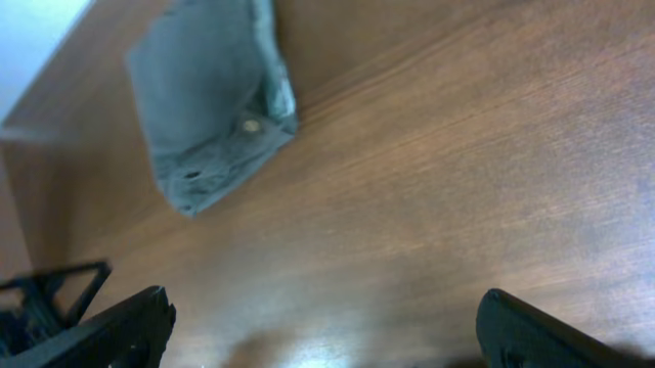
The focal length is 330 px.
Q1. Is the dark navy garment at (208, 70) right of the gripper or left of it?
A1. Left.

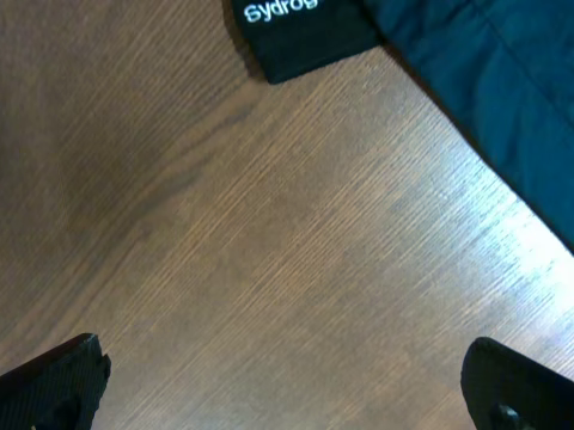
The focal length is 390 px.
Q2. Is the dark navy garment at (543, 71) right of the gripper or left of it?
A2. Right.

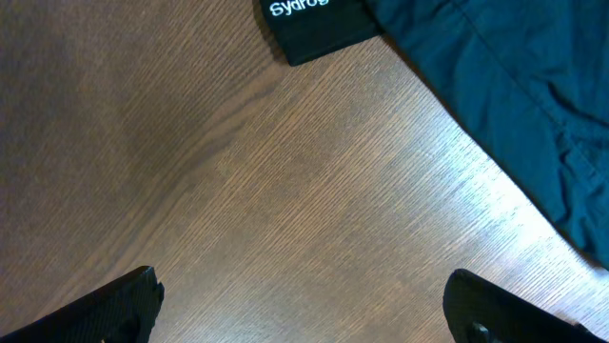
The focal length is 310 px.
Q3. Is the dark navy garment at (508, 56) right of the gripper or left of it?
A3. Right.

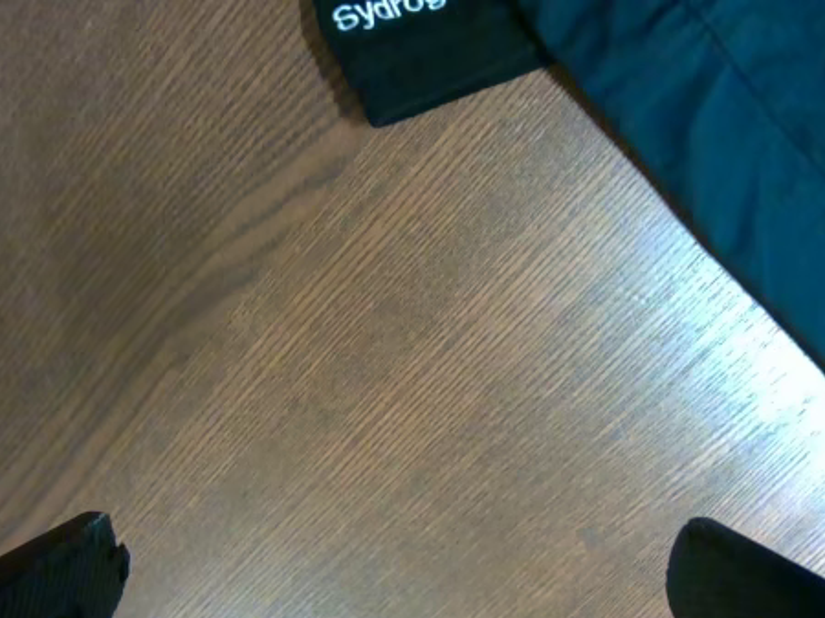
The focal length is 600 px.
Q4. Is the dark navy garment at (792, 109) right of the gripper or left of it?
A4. Right.

